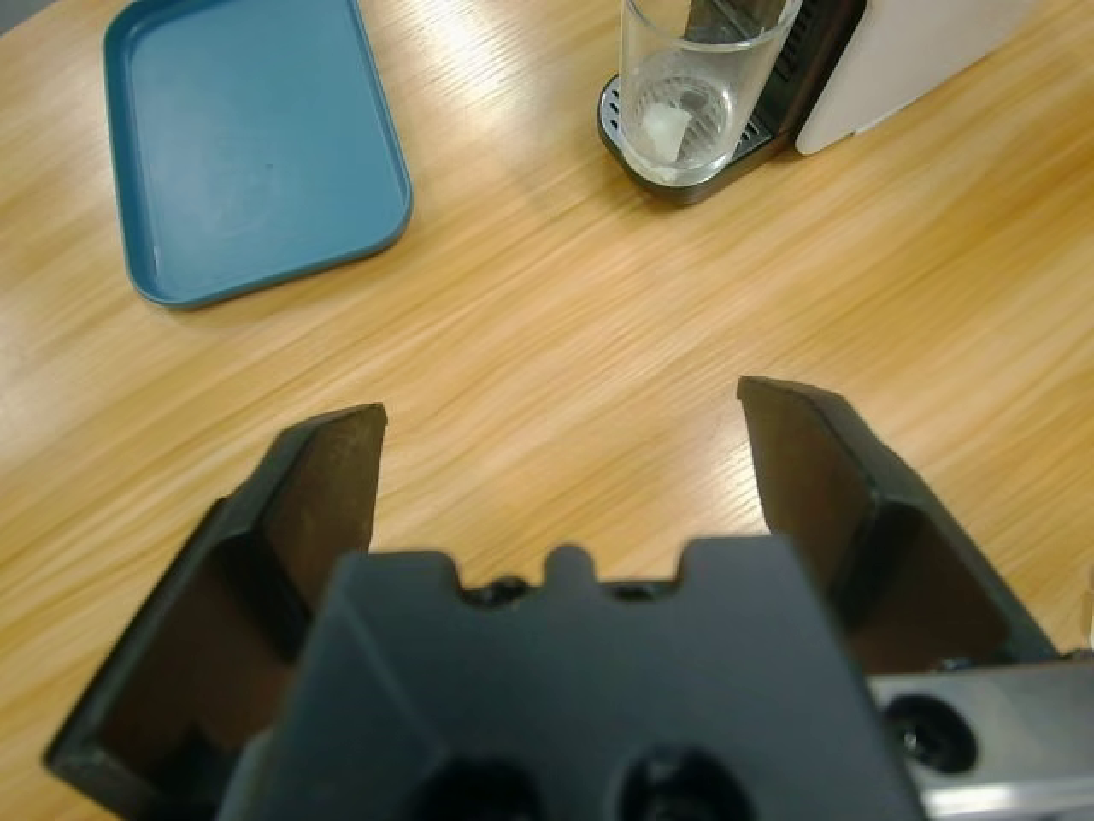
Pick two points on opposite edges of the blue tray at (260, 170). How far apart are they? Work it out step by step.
Real size ≈ 17.6 cm
Edge pixels: (113, 161), (390, 118)
Size in pixels = √((390 - 113)² + (161 - 118)²) = 280 px
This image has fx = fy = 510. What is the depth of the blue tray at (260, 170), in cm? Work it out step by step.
Depth = focal length × real size / size in pixels = 510 × 17.6 / 280 = 32.1 cm
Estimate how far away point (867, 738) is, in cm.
4.1
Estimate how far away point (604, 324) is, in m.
0.287
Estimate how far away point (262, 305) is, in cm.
29.4
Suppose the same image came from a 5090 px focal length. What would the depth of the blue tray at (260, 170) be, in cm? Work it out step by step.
Depth = focal length × real size / size in pixels = 5090 × 17.6 / 280 = 319.9 cm
